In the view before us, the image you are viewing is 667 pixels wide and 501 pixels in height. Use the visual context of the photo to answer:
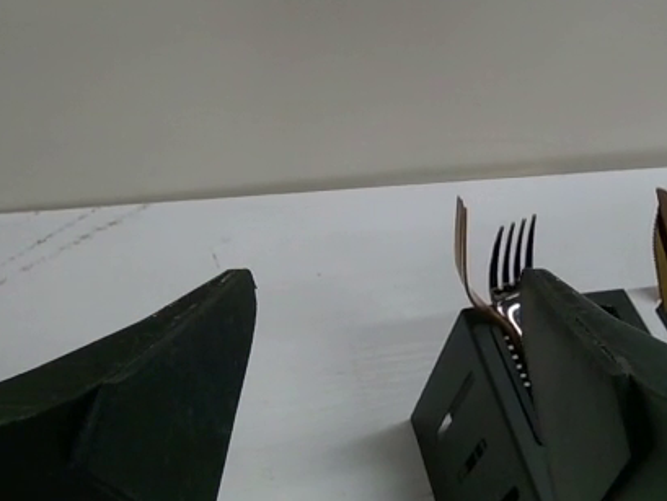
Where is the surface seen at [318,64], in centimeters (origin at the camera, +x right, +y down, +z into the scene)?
(-1.0, -13.7, 46.9)

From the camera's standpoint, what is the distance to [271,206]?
54.8 cm

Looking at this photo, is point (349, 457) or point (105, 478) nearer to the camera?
point (105, 478)

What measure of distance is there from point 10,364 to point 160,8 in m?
0.243

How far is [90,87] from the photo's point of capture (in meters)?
0.441

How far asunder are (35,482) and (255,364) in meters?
0.387

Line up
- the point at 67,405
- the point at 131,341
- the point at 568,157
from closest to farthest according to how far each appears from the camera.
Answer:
the point at 67,405 < the point at 131,341 < the point at 568,157

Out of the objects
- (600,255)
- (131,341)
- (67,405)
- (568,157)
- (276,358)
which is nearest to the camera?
(67,405)

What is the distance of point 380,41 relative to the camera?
46.5cm

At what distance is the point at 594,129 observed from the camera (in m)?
0.608

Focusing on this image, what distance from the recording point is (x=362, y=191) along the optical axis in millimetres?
574

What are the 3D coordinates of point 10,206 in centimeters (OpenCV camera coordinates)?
(-24.1, -3.4, 50.6)

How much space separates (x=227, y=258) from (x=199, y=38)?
16.6cm

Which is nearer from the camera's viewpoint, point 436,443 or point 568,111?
point 436,443

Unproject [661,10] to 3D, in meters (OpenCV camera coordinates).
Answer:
(0.280, -0.205, 0.505)

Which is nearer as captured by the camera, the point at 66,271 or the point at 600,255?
the point at 66,271

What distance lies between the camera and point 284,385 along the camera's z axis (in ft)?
1.452

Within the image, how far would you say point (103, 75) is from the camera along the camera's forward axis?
0.436 meters

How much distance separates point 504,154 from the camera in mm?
602

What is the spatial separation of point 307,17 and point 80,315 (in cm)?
25.6

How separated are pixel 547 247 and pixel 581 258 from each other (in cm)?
3.3

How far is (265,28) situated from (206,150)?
0.116m

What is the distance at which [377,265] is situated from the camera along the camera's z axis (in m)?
0.521
